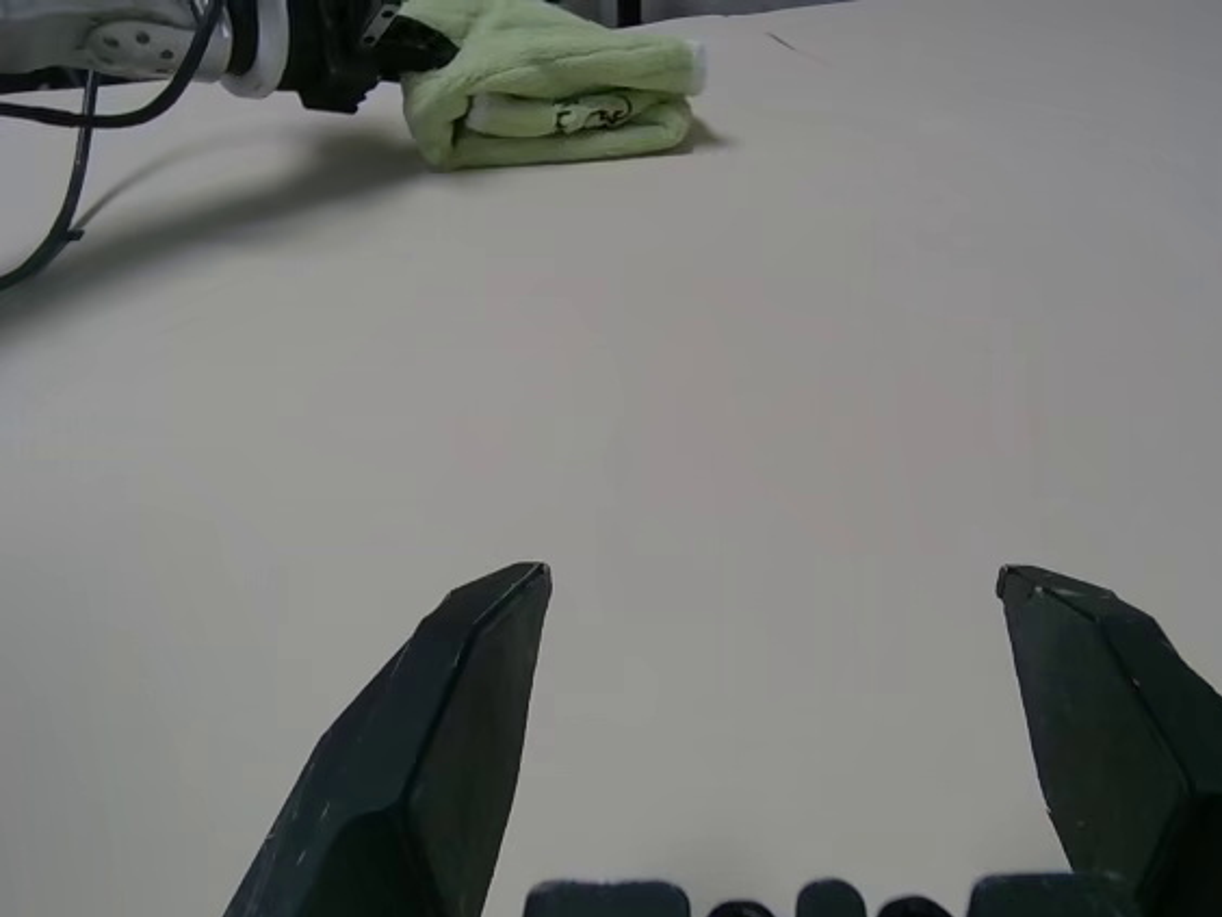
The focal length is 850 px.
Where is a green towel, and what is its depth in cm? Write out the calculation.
Position in the image: (542, 85)
Endpoints: (404, 84), (700, 84)
Apparent span = 700 − 404 = 296 px
Real span ≈ 15.8 cm
Distance = focal length × real span ÷ apparent span = 850 × 15.8 ÷ 296 = 45.4 cm
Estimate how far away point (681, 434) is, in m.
0.279
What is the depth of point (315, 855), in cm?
6.9
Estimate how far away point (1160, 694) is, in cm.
8.5
